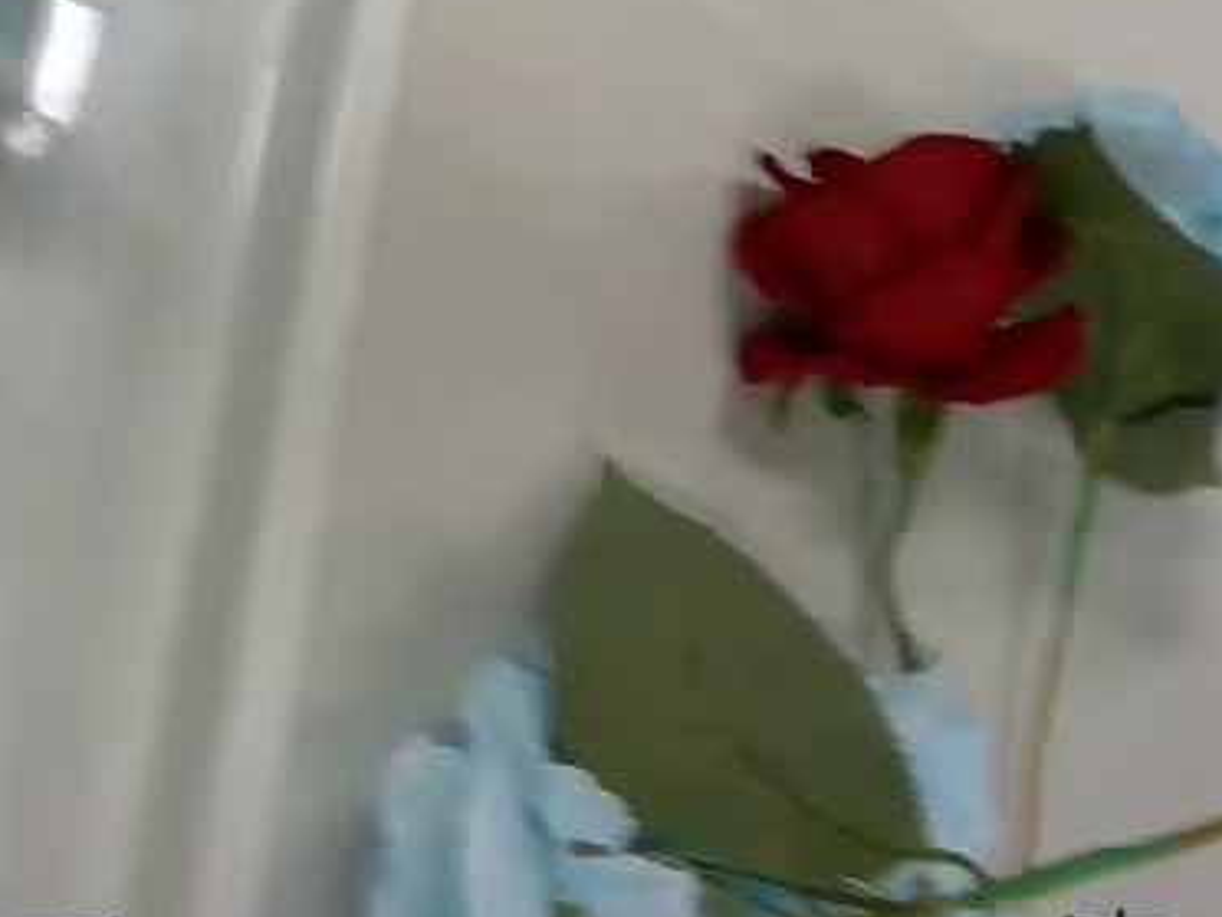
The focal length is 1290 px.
[request] Planning a pinch grasp on the big leaf near (675,668): how wide is it? Round it.
[reply] 9 centimetres
[request] Estimate, in the real 3D scene, the distance from the big leaf near (675,668) to the red flower near (927,267). Round it.
[reply] 12 centimetres
[request] What's nearer the camera in this picture, the blue flower near (487,902) or the red flower near (927,267)?
[reply] The blue flower
